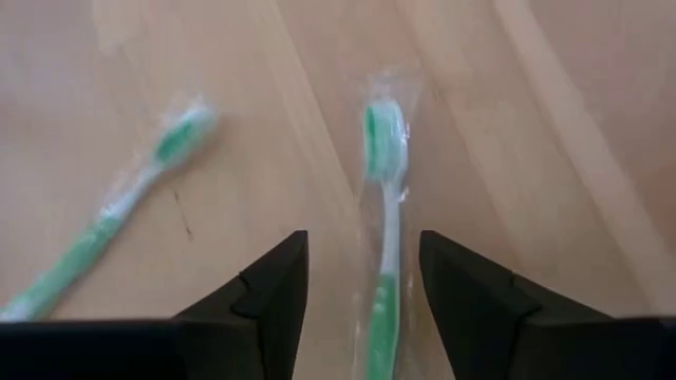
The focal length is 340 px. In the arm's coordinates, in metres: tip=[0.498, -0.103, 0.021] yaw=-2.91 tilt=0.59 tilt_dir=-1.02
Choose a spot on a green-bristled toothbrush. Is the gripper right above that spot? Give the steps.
Green-bristled toothbrush: pixel (32, 305)
Going straight down, the gripper lands at: (377, 247)
Gap right in the image ≈ -0.156 m
Gap up in the image ≈ -0.026 m
Image right, in the arm's axes = (cos(yaw), sin(yaw)) = (cos(-2.91), sin(-2.91)) = (-0.973, -0.230)
Image up, in the arm's axes = (-sin(yaw), cos(yaw)) = (0.230, -0.973)
Move = gap right * image right + gap up * image up = -0.156 * (-0.973, -0.230) + (-0.026) * (0.230, -0.973) = (0.146, 0.061) m
New position = tip + move = (0.498, -0.103) + (0.146, 0.061) = (0.644, -0.042) m
Length of the move = sqrt(0.146^2 + 0.061^2) = 0.158 m
Lined up (within 0.02 m)? 0.158 >= 0.02, so no
